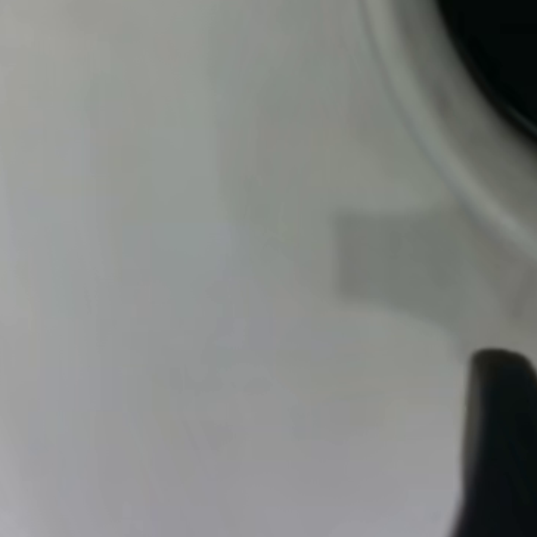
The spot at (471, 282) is 0 cm above the table.
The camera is 19 cm above the table.
